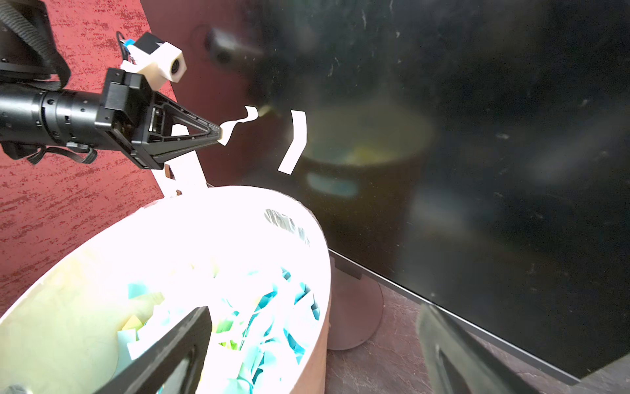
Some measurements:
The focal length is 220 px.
Could you check if point (92, 131) is closer to the camera than 500 millimeters? Return a boolean.
True

Please tell me the depth of the sticky note at (227, 132) as seen from the camera. Use mm. No need to be exact.
Approximately 294 millimeters.

Ranking point (431, 116) and point (520, 23) by distance from the camera, which comes out farther?
Point (431, 116).

What is the distance between point (520, 23) and the sticky note at (227, 132), measured point to point? Use mm. No need to be exact.
Approximately 287 millimeters.

Which of the two, point (145, 191) or point (284, 290), is further from the camera?
Point (145, 191).

